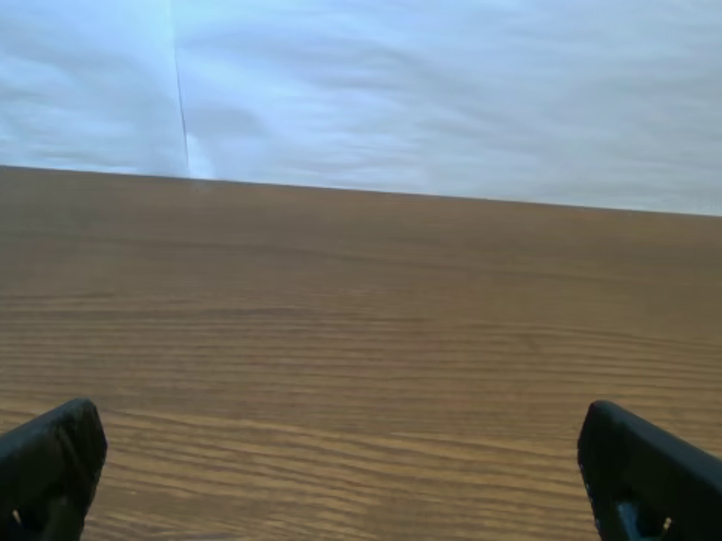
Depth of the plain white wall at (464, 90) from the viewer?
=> ~22.1 inches
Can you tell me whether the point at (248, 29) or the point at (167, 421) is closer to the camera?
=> the point at (167, 421)
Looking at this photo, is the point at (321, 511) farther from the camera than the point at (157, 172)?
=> no
